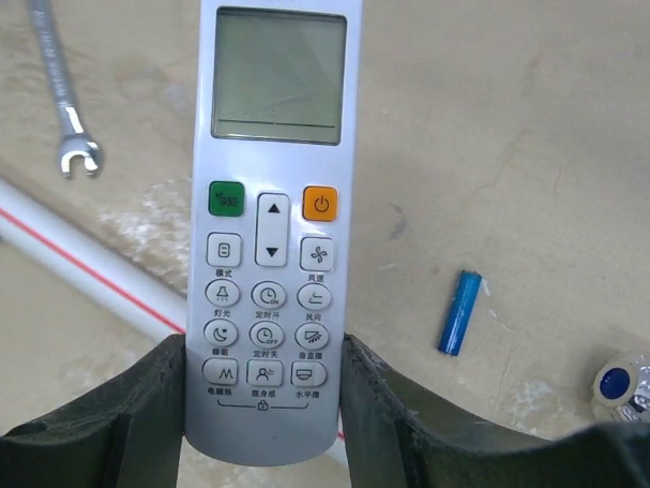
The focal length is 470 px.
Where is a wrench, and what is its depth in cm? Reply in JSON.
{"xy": [77, 145], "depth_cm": 25.4}
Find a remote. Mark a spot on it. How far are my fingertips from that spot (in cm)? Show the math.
Where the fingertips would meet: pixel (265, 346), depth ≈ 14.8 cm
Remote: pixel (280, 45), depth ≈ 12.8 cm
Forward = object depth − fingertip depth = 12.8 − 14.8 = -2.0 cm
Right of the fingertips ≈ 0.4 cm
Down from the fingertips ≈ -8.7 cm
Distance = √(forward² + right² + down²) = √((-2.0)² + 0.4² + (-8.7)²) = 8.9 cm
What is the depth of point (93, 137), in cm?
25.8
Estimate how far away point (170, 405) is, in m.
0.105
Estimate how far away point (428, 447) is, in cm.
6.2
